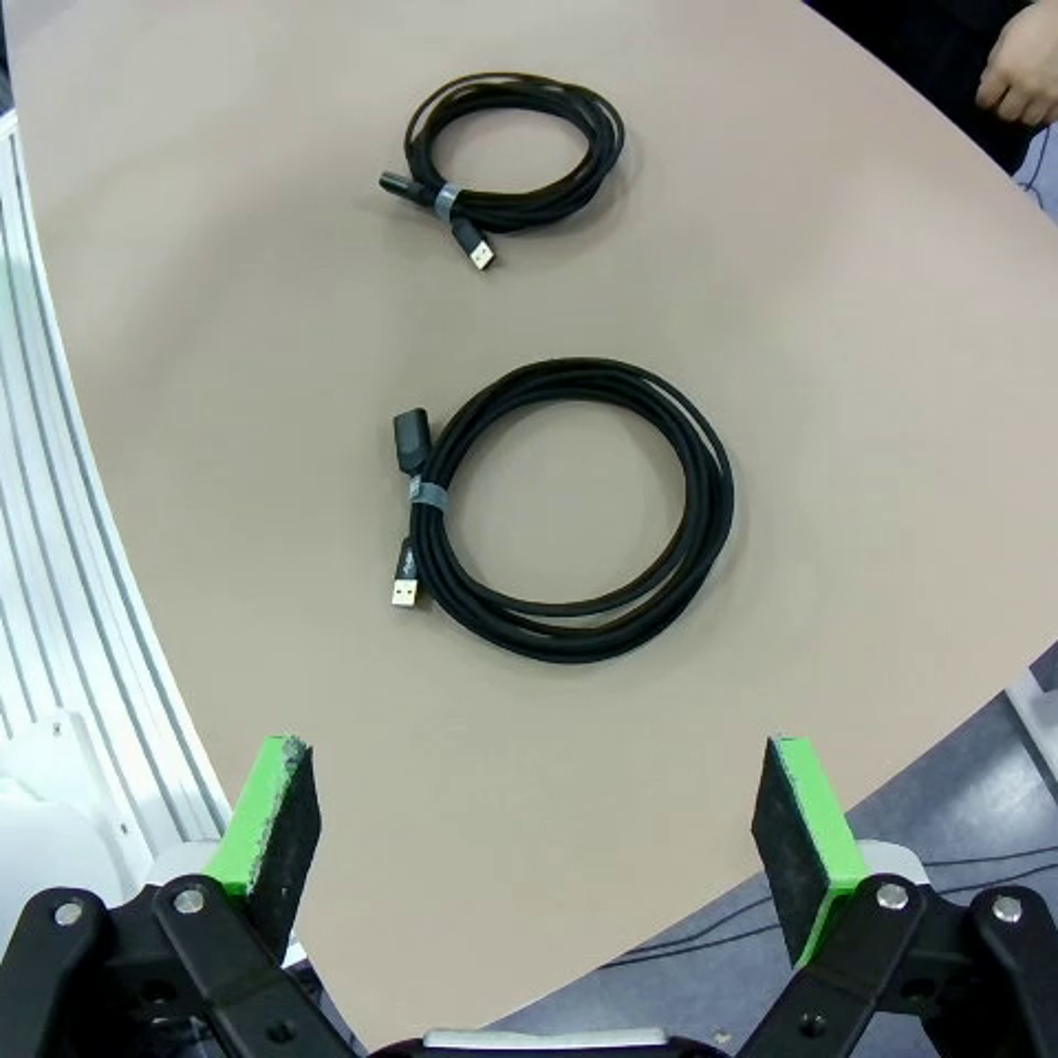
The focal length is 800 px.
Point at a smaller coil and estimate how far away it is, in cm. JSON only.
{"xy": [510, 148], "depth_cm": 46.1}
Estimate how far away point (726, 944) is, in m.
1.070
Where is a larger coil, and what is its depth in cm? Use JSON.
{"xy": [567, 514], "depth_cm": 38.7}
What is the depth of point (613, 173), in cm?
44.7
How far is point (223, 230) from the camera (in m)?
0.471
